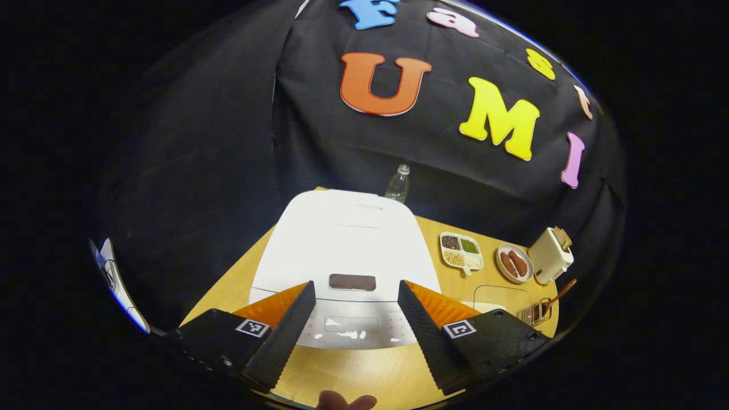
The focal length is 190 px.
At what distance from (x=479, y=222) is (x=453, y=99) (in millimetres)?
543

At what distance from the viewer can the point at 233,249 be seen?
1.934 ft

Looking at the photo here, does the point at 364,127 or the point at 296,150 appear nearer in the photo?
the point at 364,127

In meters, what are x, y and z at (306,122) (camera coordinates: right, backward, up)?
(-0.207, -0.562, 0.348)

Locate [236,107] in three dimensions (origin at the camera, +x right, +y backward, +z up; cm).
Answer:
(-41.4, -39.0, 36.9)

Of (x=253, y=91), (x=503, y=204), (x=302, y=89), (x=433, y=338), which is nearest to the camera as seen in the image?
(x=433, y=338)

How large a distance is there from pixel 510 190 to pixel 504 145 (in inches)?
7.87

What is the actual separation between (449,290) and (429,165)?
44.0cm

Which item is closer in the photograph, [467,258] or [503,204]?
[467,258]

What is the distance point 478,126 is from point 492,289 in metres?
0.567

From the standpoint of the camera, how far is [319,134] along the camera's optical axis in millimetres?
577

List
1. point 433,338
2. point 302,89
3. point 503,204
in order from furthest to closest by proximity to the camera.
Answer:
point 503,204 → point 302,89 → point 433,338

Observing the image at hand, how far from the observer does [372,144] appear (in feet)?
1.858

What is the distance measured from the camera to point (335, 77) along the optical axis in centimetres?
46.7

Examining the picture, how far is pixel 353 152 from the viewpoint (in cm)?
58.9

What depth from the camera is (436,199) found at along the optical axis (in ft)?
2.057

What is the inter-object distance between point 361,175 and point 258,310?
58.4 cm

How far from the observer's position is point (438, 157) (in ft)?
1.807

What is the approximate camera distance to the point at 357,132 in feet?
1.823

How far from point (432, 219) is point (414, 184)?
0.594 ft

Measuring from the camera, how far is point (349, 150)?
1.933 ft

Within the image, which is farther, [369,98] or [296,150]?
[296,150]

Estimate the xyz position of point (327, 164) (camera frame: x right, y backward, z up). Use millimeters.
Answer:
(-131, -631, 179)
